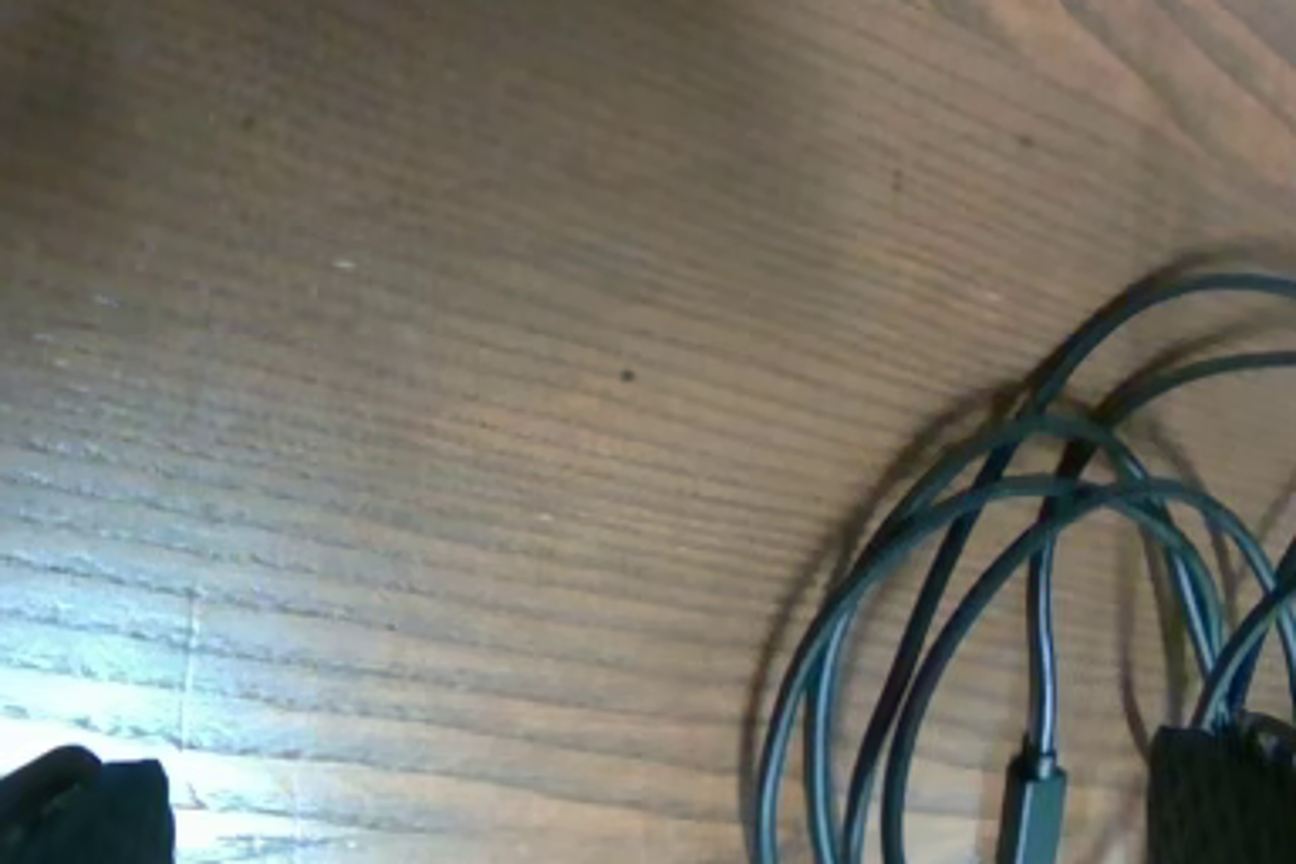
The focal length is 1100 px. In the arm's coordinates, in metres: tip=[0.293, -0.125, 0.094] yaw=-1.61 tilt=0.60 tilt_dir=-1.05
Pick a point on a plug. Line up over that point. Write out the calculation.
Plug: at (1034, 801)
Going straight down, the gripper lands at: (334, 520)
Error right in the picture ≈ 0.166 m
Error up in the picture ≈ -0.090 m
Picture right, in the arm's axes = (cos(yaw), sin(yaw)) = (cos(-1.61), sin(-1.61)) = (-0.039, -0.999)
Picture up, in the arm's axes = (-sin(yaw), cos(yaw)) = (0.999, -0.039)
Move = error right × picture right + error up × picture up = 0.166 × (-0.039, -0.999) + (-0.090) × (0.999, -0.039) = (-0.096, -0.162) m
Goal = tip + move = (0.293, -0.125) + (-0.096, -0.162) = (0.197, -0.287) m
Distance to move = √((-0.096)² + (-0.162)²) = 0.188 m
Lined up before the move (within 0.02 m)? 0.188 ≥ 0.02, so no
